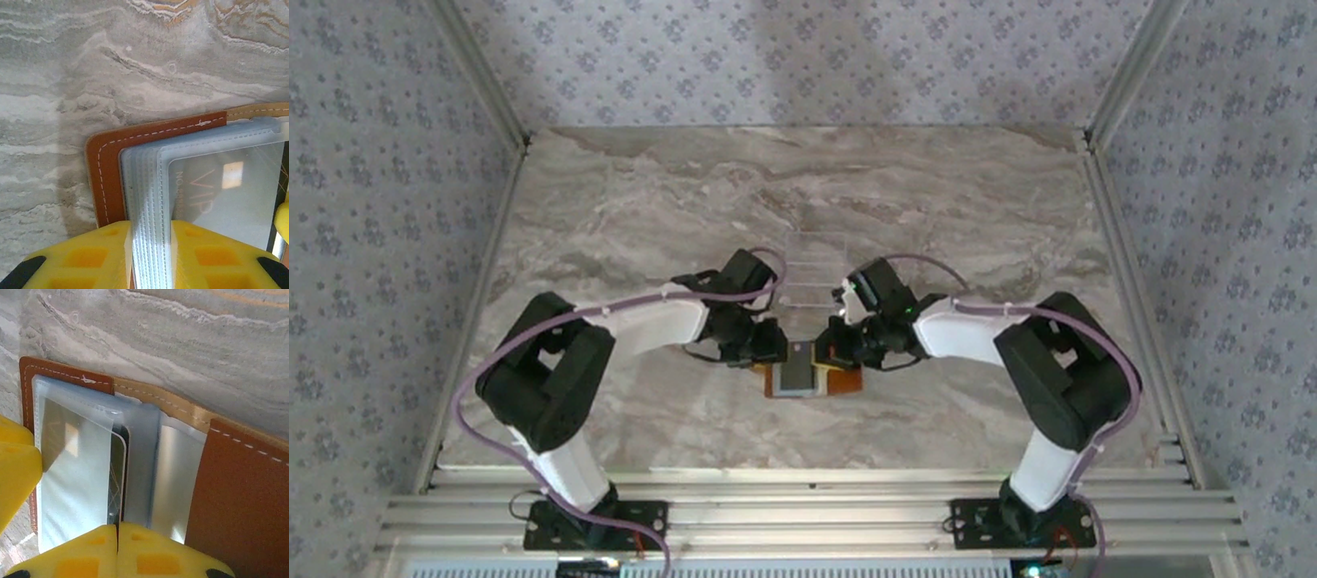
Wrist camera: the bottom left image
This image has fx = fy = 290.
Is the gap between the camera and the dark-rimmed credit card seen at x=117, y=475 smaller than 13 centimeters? yes
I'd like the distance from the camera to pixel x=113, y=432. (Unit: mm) approximately 86 millimeters
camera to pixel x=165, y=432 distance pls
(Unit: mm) approximately 90 millimeters
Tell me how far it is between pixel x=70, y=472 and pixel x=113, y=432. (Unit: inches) approximately 1.3 inches
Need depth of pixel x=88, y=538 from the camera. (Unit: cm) approximately 7.9 centimeters
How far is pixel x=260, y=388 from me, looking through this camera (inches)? approximately 2.9 inches
